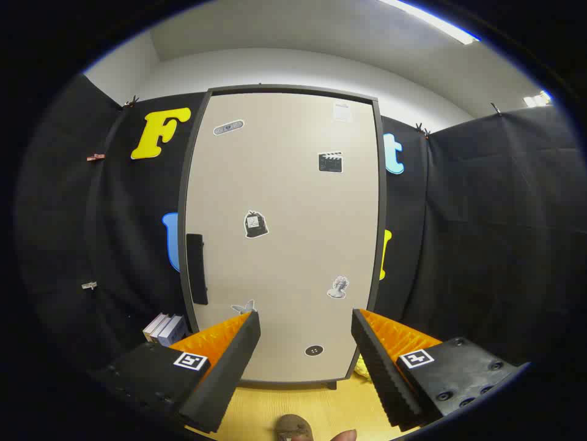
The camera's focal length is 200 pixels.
Which is nearest the camera out of pixel column 443, row 192 and pixel column 227, row 153?

Pixel column 227, row 153

Can you tell if pixel column 420, row 318 is closer to the camera than pixel column 296, row 361?

No

Quick one: depth of pixel column 195, row 239?

~36.3 centimeters

In this image, which is closer: pixel column 177, row 127 or pixel column 273, row 212?

Pixel column 273, row 212

